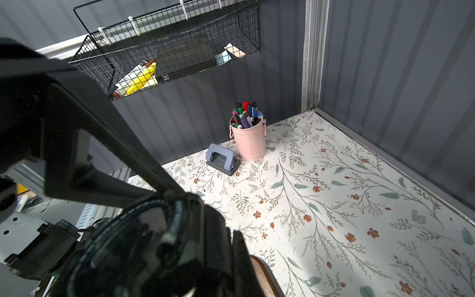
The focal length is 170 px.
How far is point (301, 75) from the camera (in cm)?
61.0
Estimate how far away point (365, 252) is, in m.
0.287
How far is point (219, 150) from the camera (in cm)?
50.0
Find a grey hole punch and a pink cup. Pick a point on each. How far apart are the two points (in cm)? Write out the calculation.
Grey hole punch: at (221, 160), depth ≈ 51.7 cm
Pink cup: at (249, 137), depth ≈ 45.2 cm
Gap in the image plane ≈ 10.1 cm
Depth gap = 51.7 − 45.2 = 6.5 cm
Total distance = √(gap in the image plane² + depth gap²) = √(10.1² + 6.5²) = 12.0 cm
